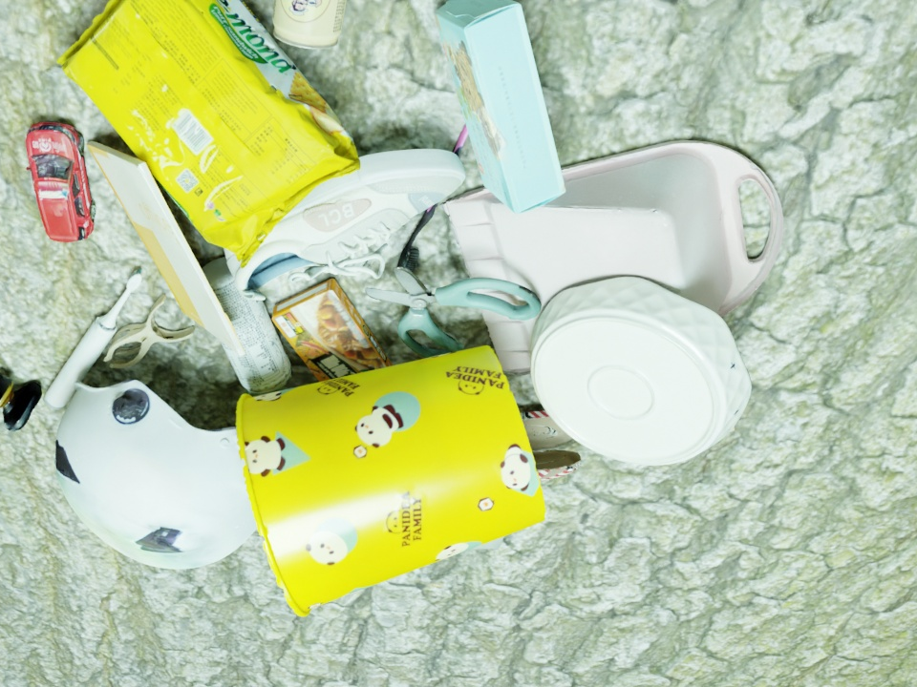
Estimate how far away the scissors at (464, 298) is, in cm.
86.4
